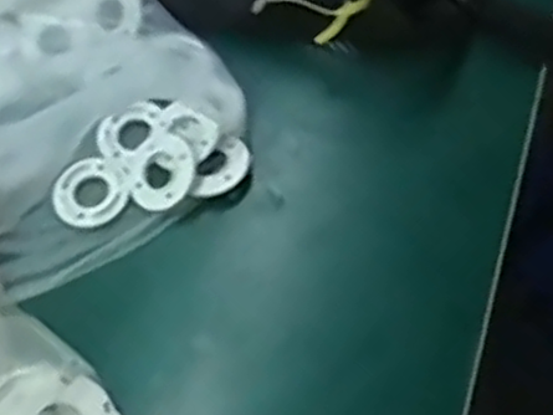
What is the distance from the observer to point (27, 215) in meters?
0.501

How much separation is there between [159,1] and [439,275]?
253 mm

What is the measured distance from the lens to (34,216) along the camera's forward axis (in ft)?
1.648

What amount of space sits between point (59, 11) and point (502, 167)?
29.7 centimetres

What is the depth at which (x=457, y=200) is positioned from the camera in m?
0.490

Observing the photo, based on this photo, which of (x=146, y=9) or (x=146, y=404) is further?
(x=146, y=9)

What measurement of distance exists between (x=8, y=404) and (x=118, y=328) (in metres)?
0.067

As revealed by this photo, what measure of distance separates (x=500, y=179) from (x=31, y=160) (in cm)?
27.1

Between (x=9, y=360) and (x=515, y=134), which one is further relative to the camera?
(x=515, y=134)

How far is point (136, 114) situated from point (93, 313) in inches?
5.16

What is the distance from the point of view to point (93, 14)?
1.830 ft

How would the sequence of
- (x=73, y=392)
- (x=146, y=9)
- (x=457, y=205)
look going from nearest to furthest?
1. (x=73, y=392)
2. (x=457, y=205)
3. (x=146, y=9)

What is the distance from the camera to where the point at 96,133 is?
52.1cm

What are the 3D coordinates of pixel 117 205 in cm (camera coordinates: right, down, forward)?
(-9.1, -0.1, 49.8)

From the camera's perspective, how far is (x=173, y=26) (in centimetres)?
54.5

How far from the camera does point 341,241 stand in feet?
1.578

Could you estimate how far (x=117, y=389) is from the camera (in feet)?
1.450

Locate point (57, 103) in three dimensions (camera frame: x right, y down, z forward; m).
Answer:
(-0.128, -0.061, 0.511)

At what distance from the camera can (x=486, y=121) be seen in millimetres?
505

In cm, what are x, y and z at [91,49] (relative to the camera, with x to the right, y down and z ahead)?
(-11.2, -9.6, 52.8)

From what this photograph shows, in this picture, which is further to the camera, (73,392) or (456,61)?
(456,61)

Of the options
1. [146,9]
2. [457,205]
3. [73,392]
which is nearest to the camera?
[73,392]

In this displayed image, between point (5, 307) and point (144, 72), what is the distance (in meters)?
0.153
